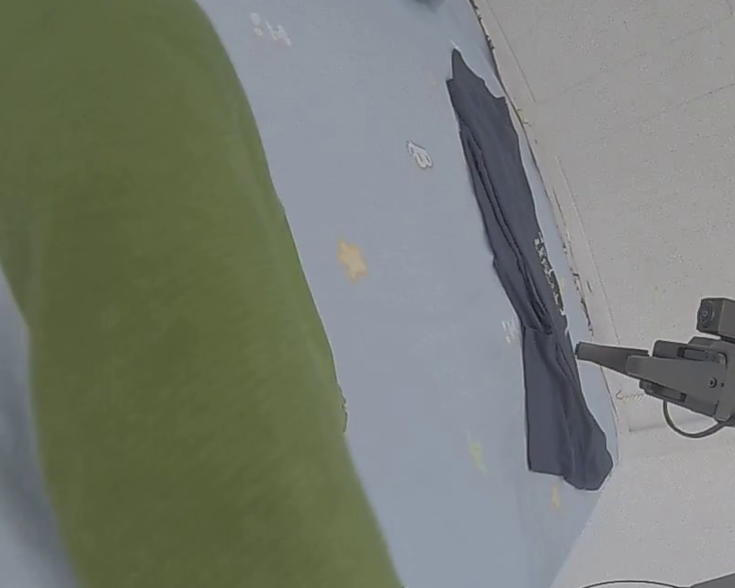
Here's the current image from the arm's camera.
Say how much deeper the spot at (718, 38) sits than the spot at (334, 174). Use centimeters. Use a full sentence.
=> With the spot at (334, 174) set to zero depth, the spot at (718, 38) sits at 35.3 cm.
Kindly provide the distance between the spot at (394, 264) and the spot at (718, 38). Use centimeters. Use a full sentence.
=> Between the spot at (394, 264) and the spot at (718, 38), the distance is 89.5 cm.
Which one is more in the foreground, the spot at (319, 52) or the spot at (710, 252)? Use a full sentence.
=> Checking the spot at (319, 52) against the spot at (710, 252), the one with less depth is the spot at (319, 52).
